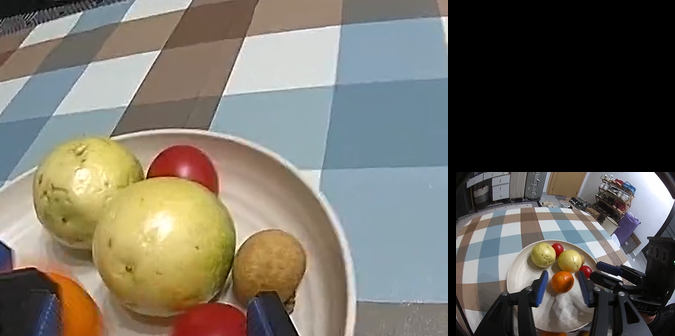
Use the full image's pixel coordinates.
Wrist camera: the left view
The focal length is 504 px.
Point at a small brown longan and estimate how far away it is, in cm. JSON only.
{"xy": [268, 266], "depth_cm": 16.2}
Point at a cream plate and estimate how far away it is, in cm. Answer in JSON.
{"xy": [325, 221], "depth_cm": 16.5}
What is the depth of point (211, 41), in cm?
34.8
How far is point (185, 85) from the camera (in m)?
0.32
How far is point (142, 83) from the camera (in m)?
0.34
